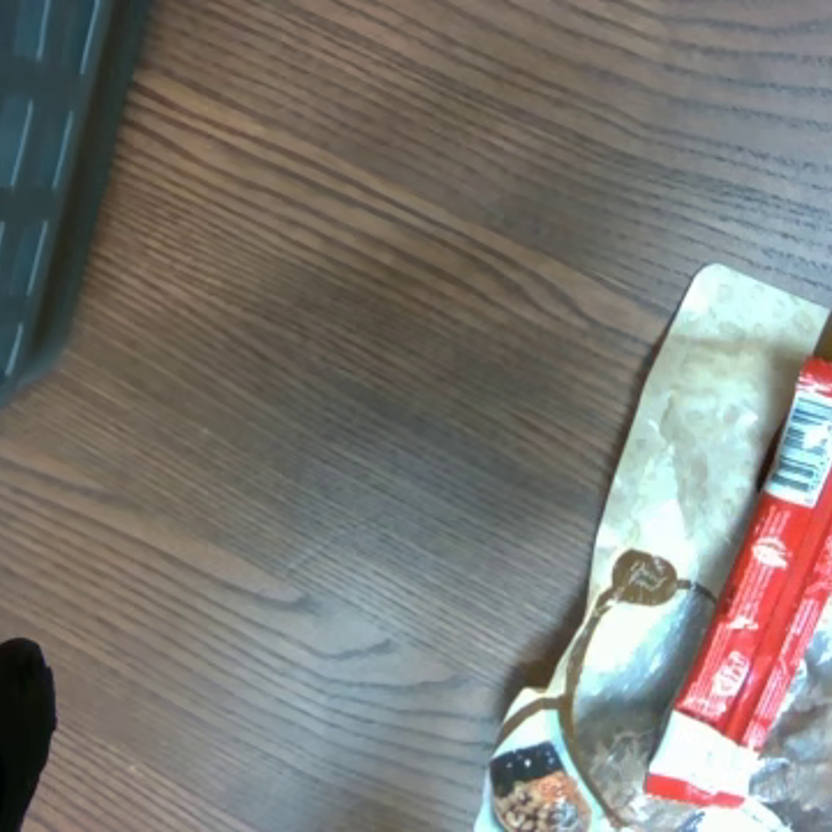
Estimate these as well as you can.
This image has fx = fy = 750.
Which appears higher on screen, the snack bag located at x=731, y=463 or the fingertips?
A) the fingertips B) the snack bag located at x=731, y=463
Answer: B
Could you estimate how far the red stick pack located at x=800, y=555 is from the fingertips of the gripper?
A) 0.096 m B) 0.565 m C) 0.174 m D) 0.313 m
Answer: C
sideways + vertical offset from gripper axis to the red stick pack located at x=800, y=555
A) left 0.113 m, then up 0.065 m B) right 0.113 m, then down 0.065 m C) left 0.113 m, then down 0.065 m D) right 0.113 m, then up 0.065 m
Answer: B
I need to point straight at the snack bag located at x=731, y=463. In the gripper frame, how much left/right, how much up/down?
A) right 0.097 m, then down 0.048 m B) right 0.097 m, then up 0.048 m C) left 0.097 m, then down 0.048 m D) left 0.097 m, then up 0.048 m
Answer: A
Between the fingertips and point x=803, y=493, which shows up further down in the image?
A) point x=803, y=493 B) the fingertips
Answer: B
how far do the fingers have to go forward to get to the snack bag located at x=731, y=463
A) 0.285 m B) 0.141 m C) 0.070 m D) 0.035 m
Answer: B
